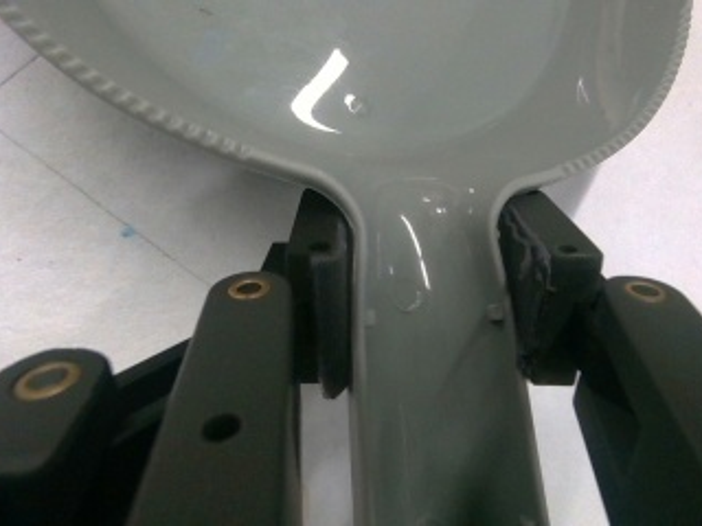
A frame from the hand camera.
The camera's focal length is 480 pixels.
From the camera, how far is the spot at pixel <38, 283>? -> roughly 107 millimetres
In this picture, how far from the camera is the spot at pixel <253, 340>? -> roughly 63 millimetres
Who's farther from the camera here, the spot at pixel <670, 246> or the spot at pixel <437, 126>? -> the spot at pixel <670, 246>
